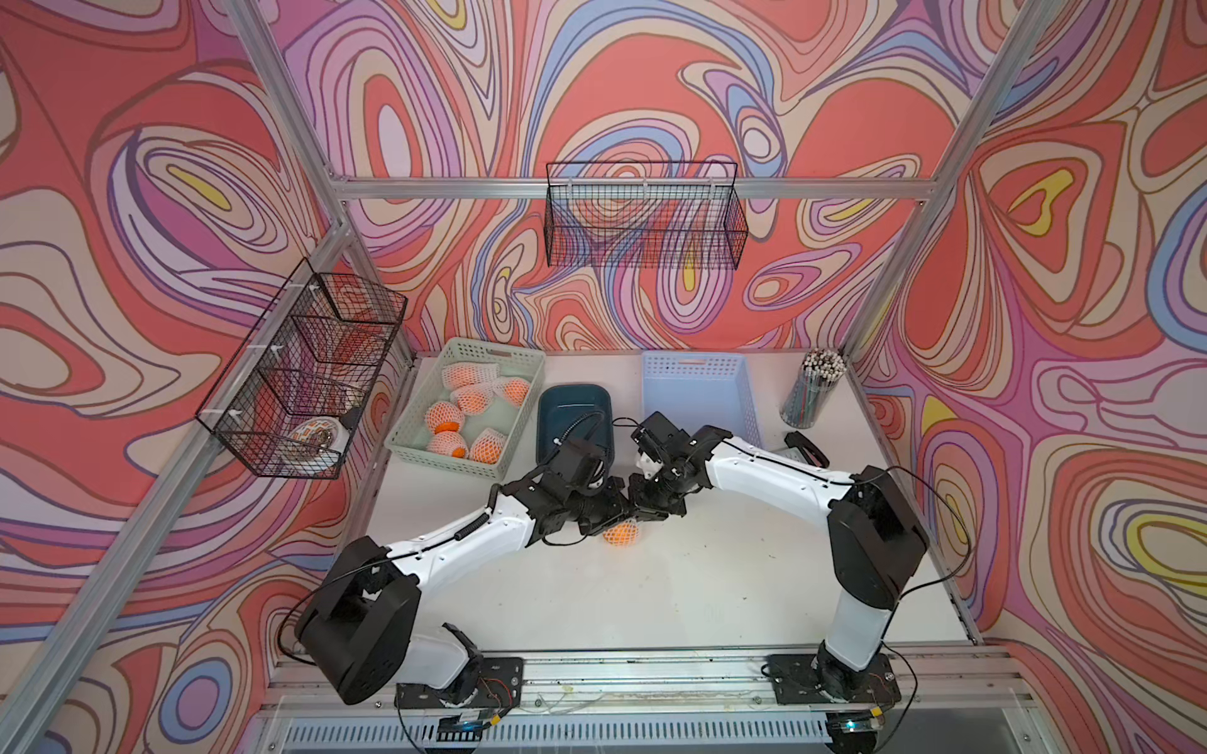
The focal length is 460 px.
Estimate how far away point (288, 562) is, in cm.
80.7
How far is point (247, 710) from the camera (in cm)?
70.4
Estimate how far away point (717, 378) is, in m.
1.154
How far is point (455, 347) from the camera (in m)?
1.154
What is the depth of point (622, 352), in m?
1.259
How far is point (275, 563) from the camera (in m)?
0.776
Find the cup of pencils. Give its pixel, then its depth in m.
(821, 369), 0.940 m
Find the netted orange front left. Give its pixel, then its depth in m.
(449, 443), 0.956 m
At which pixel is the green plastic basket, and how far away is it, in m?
(408, 433), 1.025 m
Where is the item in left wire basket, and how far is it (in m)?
(325, 432), 0.722 m
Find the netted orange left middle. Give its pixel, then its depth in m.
(442, 411), 1.010 m
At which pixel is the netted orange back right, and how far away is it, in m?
(513, 389), 1.071 m
